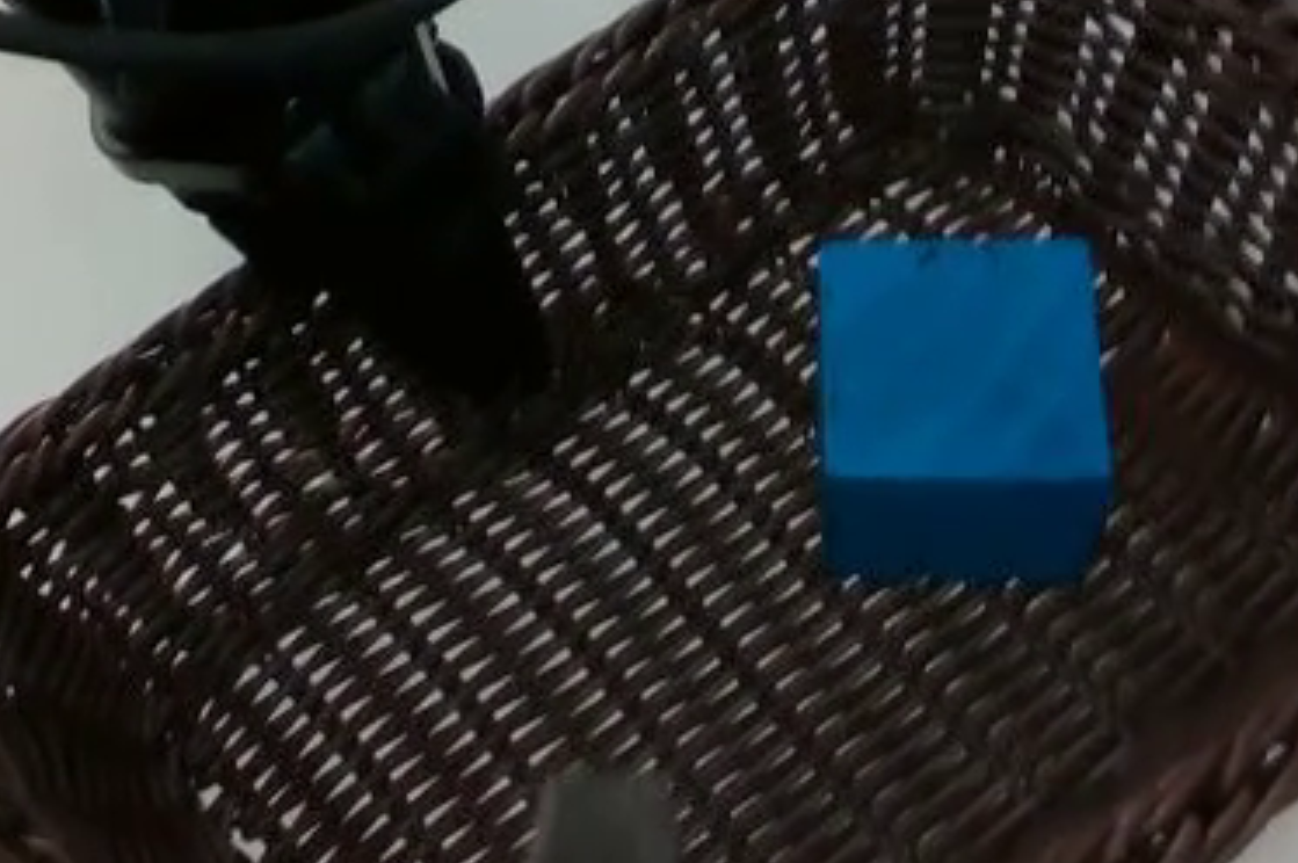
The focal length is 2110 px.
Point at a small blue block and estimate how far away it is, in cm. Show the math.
Position in the image: (1017, 447)
Opposite edges: (965, 241), (965, 582)
Size in the image = 582 - 241 = 341 px
True size: about 8.3 cm
Depth = focal length * true size / size in the image = 2110 * 8.3 / 341 = 51.4 cm
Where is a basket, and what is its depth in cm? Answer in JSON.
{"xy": [252, 638], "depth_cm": 52.7}
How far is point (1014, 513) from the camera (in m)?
0.490
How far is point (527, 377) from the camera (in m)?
0.445
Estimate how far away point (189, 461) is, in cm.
50.1
